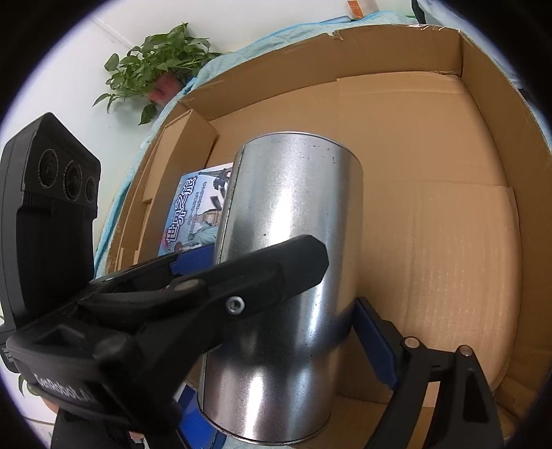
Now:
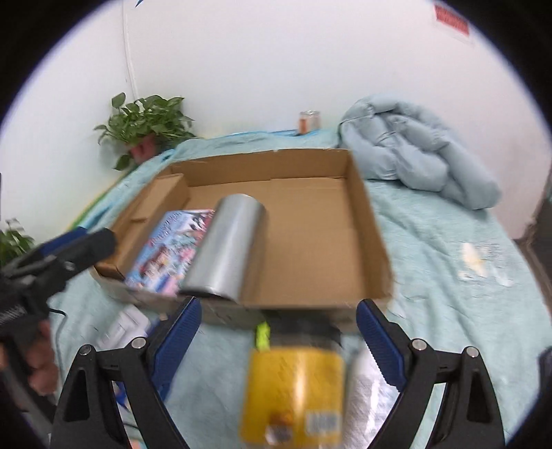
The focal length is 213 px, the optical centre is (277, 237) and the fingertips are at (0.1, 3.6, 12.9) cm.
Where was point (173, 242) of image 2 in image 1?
[191, 238]
